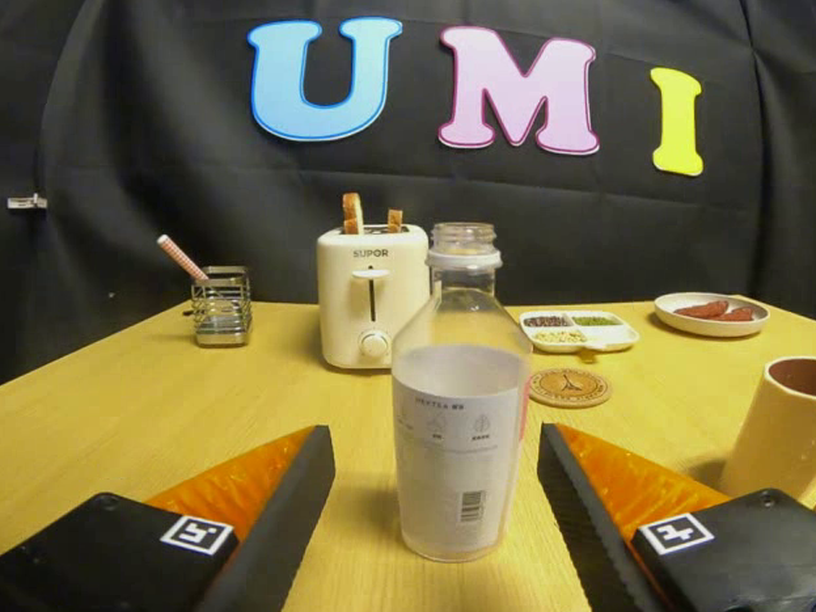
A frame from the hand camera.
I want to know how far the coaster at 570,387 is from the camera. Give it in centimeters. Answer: 40.8 cm
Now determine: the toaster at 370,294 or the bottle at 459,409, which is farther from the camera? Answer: the toaster
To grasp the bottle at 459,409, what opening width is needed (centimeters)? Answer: 5.6 cm
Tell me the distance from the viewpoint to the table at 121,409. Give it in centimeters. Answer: 29.9 cm
